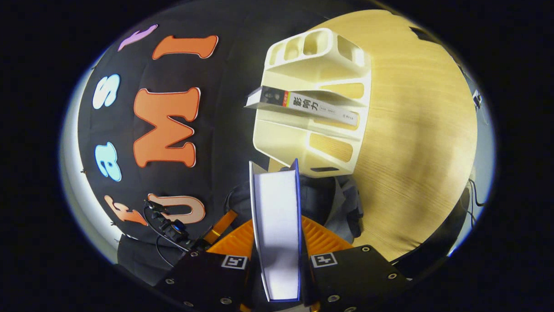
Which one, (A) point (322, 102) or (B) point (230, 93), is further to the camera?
(B) point (230, 93)

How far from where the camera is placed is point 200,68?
48.1 centimetres

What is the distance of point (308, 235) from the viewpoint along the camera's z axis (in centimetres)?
9.9

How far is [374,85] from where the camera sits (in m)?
0.255

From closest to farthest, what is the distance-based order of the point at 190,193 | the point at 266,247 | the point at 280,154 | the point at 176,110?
the point at 266,247, the point at 280,154, the point at 176,110, the point at 190,193

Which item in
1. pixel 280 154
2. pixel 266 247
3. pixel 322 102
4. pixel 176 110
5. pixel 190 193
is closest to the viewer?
pixel 266 247

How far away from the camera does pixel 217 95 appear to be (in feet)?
1.846

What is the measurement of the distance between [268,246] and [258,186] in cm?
5.7

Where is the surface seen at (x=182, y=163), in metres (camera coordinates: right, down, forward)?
(-0.446, 0.041, 0.587)

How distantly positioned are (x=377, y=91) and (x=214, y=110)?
0.609 metres

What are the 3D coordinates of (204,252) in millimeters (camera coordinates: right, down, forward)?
(-45, 69, 65)

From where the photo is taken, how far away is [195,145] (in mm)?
586

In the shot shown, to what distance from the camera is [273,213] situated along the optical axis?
101mm

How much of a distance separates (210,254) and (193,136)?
0.626m

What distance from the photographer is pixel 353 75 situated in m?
0.271

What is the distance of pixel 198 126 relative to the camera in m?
0.566

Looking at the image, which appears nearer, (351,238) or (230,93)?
(351,238)

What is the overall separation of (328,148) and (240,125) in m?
0.415

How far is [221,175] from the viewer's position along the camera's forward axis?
69.1cm

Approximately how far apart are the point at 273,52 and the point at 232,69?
0.320 metres

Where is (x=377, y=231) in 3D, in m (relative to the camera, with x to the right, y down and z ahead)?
(0.243, 0.203, 0.244)

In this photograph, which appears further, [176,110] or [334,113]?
[176,110]

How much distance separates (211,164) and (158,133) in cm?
31.4
